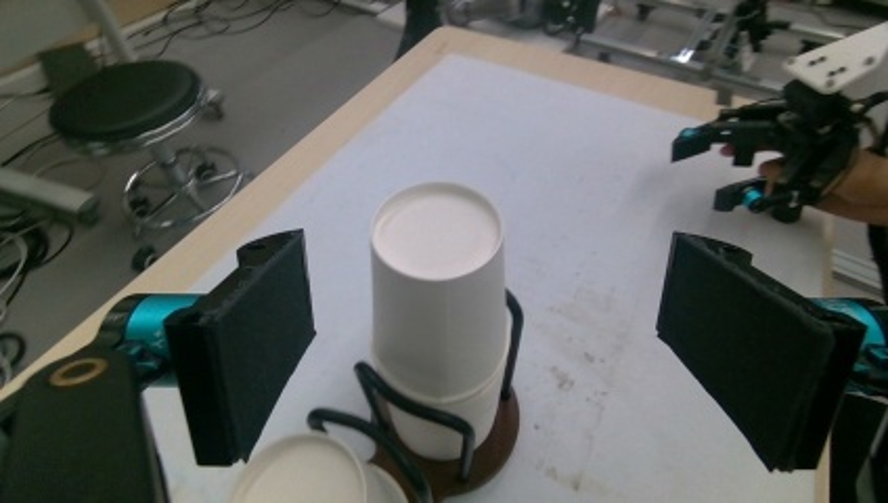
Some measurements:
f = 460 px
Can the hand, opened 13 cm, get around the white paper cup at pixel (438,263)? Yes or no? Yes
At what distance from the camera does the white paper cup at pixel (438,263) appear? 17.6 cm
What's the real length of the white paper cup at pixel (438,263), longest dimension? 10.4 cm
